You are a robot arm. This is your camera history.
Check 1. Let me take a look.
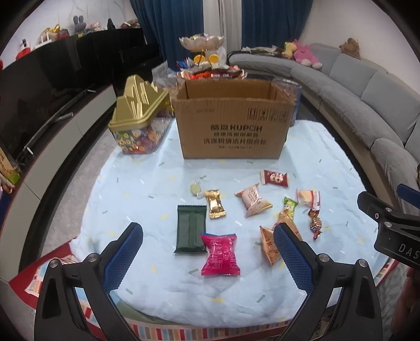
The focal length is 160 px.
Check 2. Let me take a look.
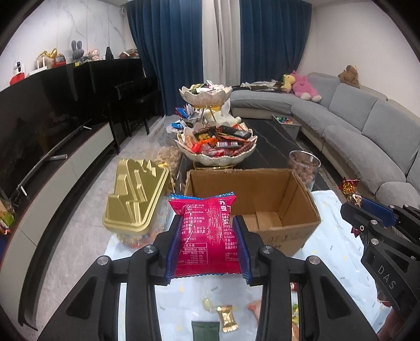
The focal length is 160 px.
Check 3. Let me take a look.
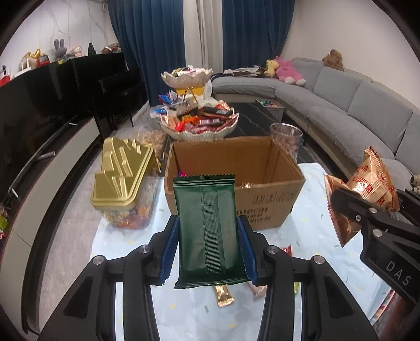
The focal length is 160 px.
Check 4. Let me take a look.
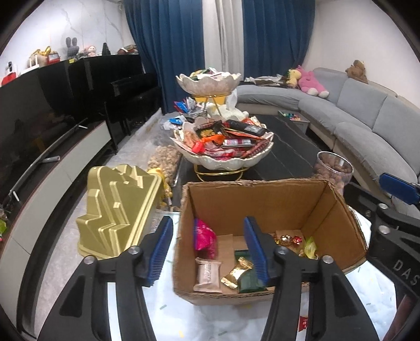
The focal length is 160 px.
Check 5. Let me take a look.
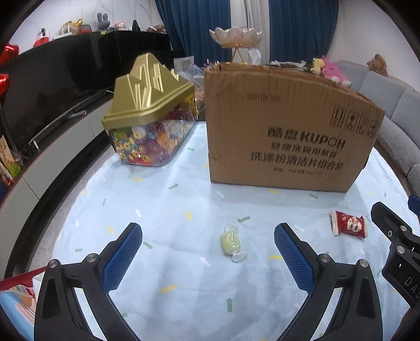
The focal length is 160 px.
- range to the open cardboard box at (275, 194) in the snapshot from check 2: 36.7 cm.
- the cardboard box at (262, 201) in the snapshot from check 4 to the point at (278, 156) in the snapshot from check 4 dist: 36.1 cm.
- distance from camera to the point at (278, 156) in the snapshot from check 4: 53.7 cm.
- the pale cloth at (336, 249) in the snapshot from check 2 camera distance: 29.6 cm.
